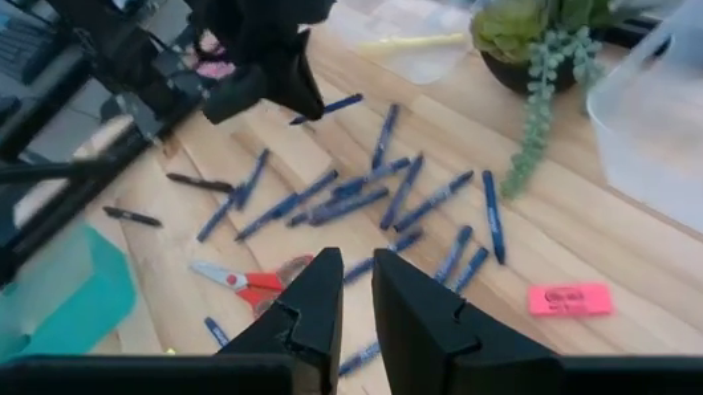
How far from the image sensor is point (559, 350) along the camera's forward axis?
0.30 metres

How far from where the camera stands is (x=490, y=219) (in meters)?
0.36

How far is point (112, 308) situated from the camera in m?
0.47

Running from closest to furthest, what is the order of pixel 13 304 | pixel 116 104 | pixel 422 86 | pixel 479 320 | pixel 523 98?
pixel 479 320, pixel 523 98, pixel 422 86, pixel 13 304, pixel 116 104

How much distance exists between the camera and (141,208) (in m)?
0.58

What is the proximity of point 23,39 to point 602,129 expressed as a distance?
122.8 cm

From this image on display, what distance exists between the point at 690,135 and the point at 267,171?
0.40 m

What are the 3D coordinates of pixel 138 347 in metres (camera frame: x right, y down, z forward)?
(-0.232, 0.164, 0.451)

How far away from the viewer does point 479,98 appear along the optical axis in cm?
44.0

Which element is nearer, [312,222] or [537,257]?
[537,257]

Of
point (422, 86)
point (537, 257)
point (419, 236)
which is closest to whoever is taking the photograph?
point (537, 257)

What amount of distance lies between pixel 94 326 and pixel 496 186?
45.7 centimetres

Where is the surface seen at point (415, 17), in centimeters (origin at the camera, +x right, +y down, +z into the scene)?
(8.1, -22.9, 55.0)

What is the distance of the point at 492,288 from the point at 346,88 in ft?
1.01

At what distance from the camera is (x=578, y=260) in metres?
0.33

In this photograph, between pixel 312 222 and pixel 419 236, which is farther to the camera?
pixel 312 222

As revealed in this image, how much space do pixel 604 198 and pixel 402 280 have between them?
1.030 feet

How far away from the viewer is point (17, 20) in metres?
1.05

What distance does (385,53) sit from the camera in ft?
1.76

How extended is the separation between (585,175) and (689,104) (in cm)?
9.4

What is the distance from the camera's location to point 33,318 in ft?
1.75

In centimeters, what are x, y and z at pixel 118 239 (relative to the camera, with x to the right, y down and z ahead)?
(-32.1, 5.8, 56.9)

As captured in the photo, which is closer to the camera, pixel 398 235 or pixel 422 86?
pixel 398 235
